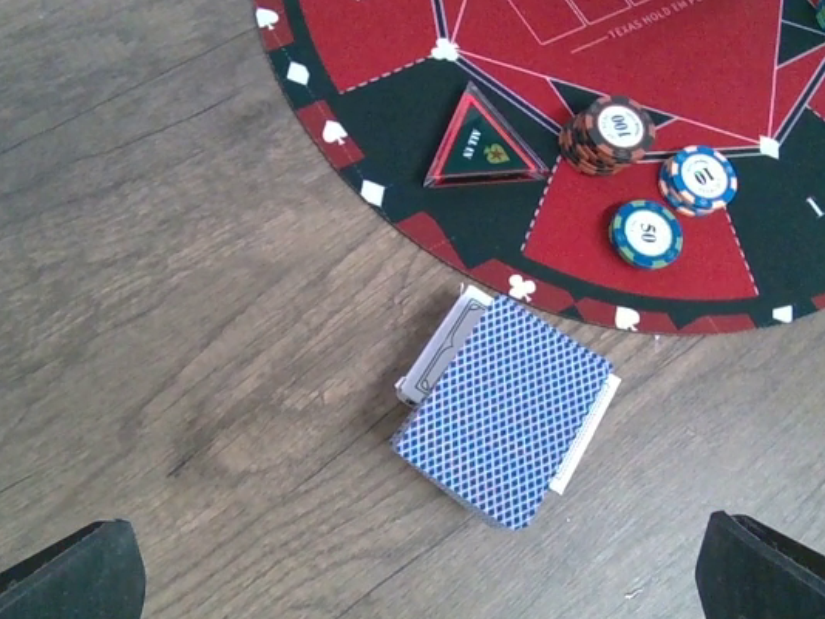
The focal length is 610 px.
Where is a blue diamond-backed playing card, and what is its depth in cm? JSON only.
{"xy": [492, 434], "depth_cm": 26.2}
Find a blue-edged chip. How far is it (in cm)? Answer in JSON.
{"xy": [646, 230], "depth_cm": 32.9}
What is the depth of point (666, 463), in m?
0.309
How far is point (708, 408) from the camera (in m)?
0.320
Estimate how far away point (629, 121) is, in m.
0.330
